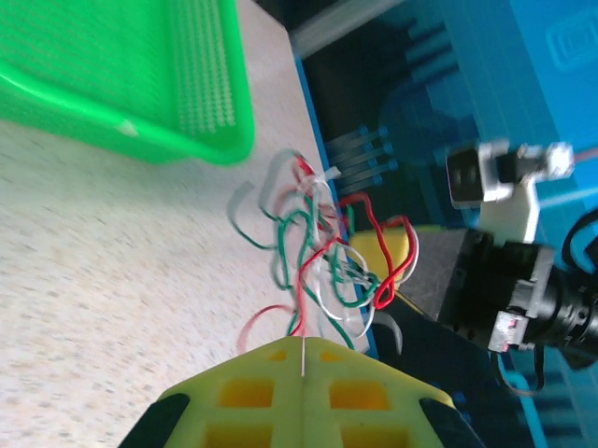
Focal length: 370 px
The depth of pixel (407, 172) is 72.8 cm.
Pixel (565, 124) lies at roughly 59.5 cm from the camera.
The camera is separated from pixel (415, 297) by 21.6 cm.
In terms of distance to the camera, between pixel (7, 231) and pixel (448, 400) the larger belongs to pixel (7, 231).
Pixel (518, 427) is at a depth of 62.2 cm.
